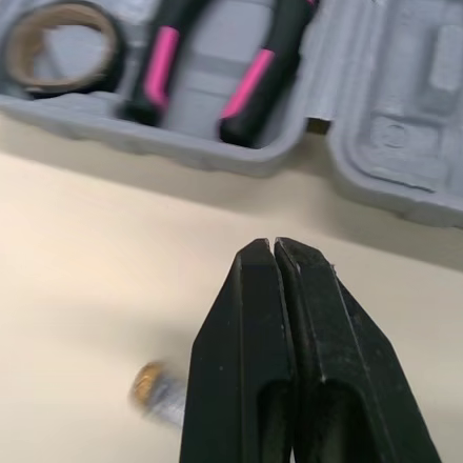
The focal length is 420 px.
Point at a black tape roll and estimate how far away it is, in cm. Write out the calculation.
Location: (26, 44)
Edges: (5, 54), (125, 41)
Size in pixels = √((125 − 5)² + (54 − 41)²) = 121 px
Physical size ≈ 4.3 cm
Depth = focal length × physical size ÷ size in pixels = 420 × 4.3 ÷ 121 = 14.9 cm
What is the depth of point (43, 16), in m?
0.15
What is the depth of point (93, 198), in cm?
14.4
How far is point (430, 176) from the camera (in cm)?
11.2
